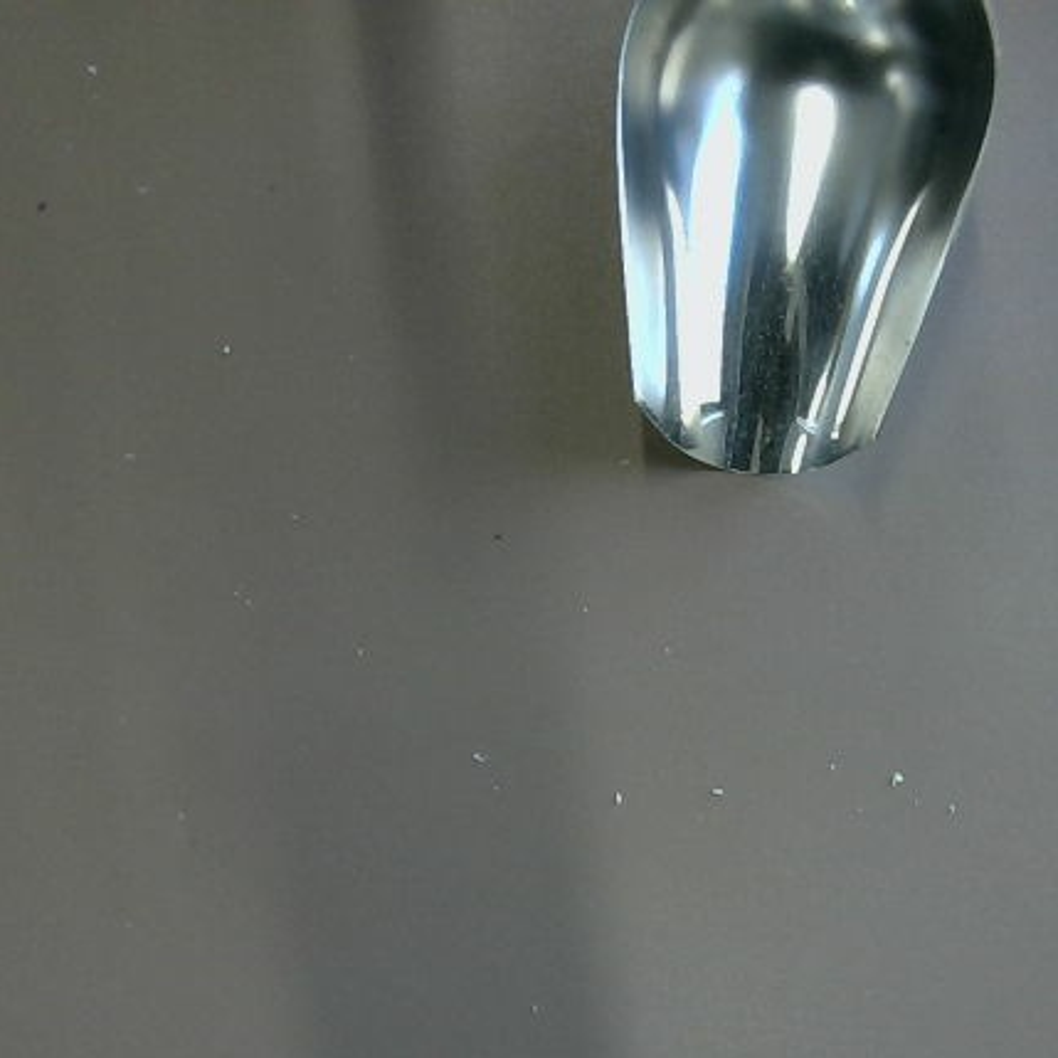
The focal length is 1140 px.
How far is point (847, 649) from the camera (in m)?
0.330
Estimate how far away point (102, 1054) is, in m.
0.336
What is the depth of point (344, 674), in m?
0.335
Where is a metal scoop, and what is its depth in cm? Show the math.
Pixel: (802, 136)
Opposite edges: (625, 236), (948, 236)
Size in pixels = 948 - 625 = 323 px
Physical size ~ 8.6 cm
Depth = focal length * physical size / size in pixels = 1140 * 8.6 / 323 = 30.4 cm
